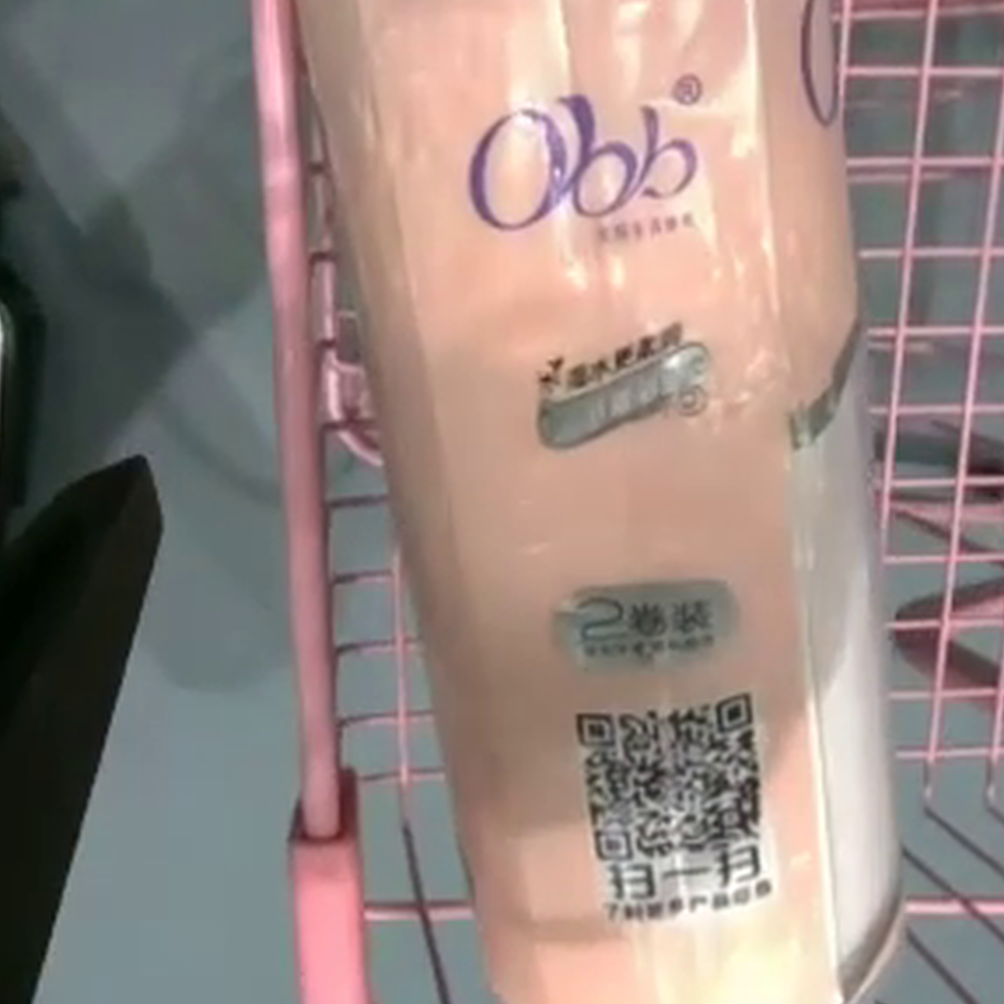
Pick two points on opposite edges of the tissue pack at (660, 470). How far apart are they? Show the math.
Actual size ≈ 7.0 cm
Edges: (394, 502), (863, 446)
Apparent size = √((863 − 394)² + (502 − 446)²) = 472 px
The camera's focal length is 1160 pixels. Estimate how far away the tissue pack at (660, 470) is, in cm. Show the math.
Depth = focal length × actual size ÷ apparent size = 1160 × 7.0 ÷ 472 = 17.2 cm
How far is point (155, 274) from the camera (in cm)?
83.4
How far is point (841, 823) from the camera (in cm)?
18.3
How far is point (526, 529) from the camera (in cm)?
16.7
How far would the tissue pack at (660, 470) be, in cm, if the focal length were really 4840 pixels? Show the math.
Depth = focal length × actual size ÷ apparent size = 4840 × 7.0 ÷ 472 = 71.8 cm
